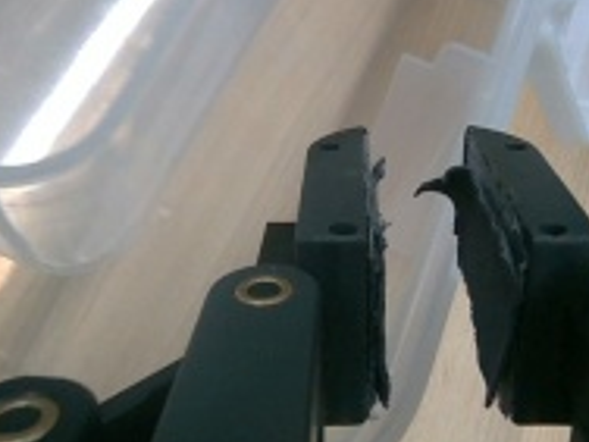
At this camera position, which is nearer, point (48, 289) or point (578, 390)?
point (578, 390)

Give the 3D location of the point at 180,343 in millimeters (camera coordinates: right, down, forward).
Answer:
(-33, 35, 203)

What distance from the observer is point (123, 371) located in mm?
199

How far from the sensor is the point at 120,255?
0.213m

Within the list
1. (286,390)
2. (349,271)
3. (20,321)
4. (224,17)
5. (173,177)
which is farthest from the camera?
(224,17)

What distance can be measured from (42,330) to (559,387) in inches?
6.21

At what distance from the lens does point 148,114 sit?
23.3 cm

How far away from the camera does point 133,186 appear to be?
0.728ft

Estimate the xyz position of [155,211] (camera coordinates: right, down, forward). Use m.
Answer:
(-0.043, -0.003, 0.219)

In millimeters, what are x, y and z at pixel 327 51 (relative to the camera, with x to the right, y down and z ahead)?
(13, -62, 250)

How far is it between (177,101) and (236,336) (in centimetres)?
17.7

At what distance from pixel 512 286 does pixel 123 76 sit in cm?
18.5

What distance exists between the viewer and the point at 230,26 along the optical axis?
25.0cm

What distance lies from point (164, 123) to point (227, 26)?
1.83 inches

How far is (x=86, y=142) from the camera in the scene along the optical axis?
8.92 inches

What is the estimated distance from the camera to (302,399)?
62 mm

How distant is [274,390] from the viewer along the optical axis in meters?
0.063

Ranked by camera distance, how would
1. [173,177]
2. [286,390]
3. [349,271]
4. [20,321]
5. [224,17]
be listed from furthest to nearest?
[224,17] → [173,177] → [20,321] → [349,271] → [286,390]

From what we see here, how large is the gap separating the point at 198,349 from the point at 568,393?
0.156 feet

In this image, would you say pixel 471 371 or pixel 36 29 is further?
pixel 36 29

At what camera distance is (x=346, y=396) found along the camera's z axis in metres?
0.087

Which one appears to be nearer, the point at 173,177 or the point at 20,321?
the point at 20,321
